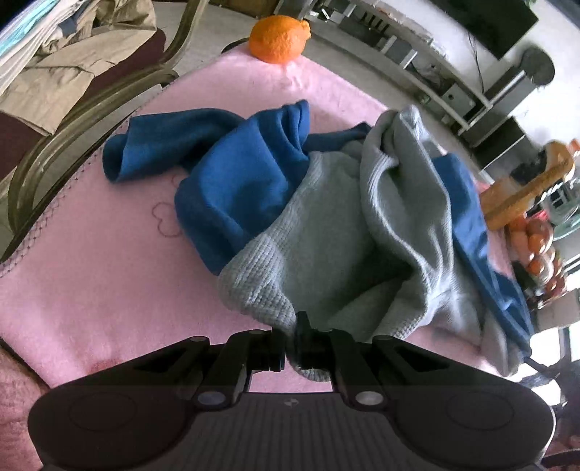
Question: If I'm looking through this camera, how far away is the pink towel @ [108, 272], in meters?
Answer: 0.163

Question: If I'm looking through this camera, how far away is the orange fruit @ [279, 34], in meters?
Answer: 0.323

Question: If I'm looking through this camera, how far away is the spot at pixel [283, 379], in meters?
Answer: 0.190

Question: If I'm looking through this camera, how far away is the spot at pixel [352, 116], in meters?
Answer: 0.401

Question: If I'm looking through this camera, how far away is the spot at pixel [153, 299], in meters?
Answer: 0.172

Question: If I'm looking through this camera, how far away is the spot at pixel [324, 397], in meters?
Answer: 0.062

